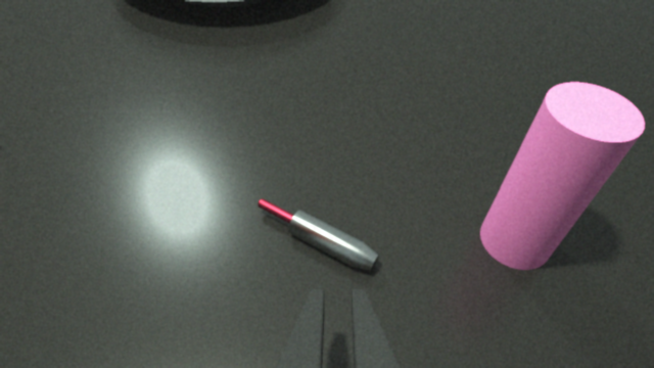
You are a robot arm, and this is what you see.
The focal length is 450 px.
Question: Could you check which is nearer to the camera, the cylinder near (558,171) or the plug near (325,236)?
Answer: cylinder

Question: quick q: the surface at (559,3) farther from cam than the surface at (614,270)? Answer yes or no.
Answer: Yes.

Question: Ranking the surface at (63,215) and the surface at (240,346) by distance from the camera, which comes out farther?
Answer: surface at (63,215)

